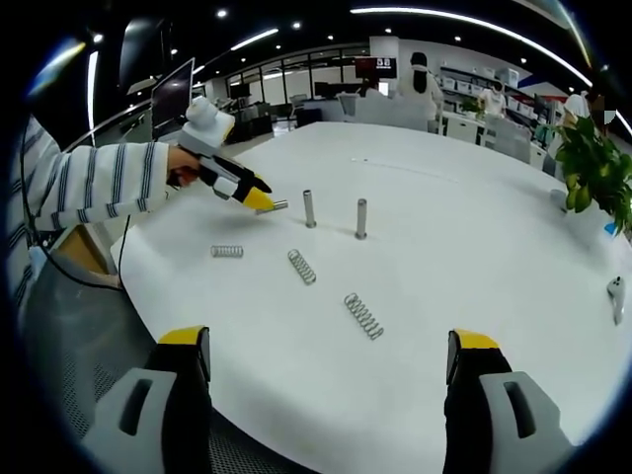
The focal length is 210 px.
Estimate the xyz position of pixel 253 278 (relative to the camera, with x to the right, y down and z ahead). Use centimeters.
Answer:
(-9.0, 4.8, 24.9)

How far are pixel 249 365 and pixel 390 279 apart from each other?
180 mm

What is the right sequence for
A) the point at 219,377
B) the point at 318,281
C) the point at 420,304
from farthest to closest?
the point at 318,281, the point at 420,304, the point at 219,377

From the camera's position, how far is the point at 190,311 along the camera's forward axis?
21.1 centimetres

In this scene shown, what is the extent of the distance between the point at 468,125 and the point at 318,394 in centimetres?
310.0

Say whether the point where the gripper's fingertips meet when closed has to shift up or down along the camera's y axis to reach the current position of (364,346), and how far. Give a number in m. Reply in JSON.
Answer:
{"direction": "down", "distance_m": 0.038}

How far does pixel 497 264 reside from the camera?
9.04 inches

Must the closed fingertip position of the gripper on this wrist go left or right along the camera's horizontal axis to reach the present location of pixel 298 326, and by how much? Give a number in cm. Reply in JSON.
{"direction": "left", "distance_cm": 3.0}

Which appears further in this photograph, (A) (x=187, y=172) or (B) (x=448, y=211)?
(B) (x=448, y=211)

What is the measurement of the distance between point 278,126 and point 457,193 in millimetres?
5442

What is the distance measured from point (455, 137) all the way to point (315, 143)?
2.499 m

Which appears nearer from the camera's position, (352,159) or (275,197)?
(275,197)

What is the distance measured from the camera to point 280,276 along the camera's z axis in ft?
0.823

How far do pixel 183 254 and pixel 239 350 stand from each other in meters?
0.210

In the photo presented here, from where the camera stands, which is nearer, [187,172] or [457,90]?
[187,172]

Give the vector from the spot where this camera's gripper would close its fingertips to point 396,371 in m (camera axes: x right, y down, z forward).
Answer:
(0.061, 0.056, 0.028)

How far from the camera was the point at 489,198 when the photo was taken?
36.9 centimetres

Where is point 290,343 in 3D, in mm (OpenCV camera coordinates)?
(-33, 100, 185)

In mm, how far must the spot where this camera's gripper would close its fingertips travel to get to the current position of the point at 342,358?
65

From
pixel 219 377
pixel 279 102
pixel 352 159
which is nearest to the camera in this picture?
pixel 219 377

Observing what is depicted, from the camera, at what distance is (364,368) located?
0.525 feet

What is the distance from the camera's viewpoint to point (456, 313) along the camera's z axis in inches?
7.40

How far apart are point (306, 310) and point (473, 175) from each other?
57.6cm

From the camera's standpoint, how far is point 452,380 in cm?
5.0

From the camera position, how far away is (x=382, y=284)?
0.230m

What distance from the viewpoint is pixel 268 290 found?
0.770ft

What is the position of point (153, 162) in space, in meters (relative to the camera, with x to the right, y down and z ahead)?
(-0.234, -0.107, 0.199)
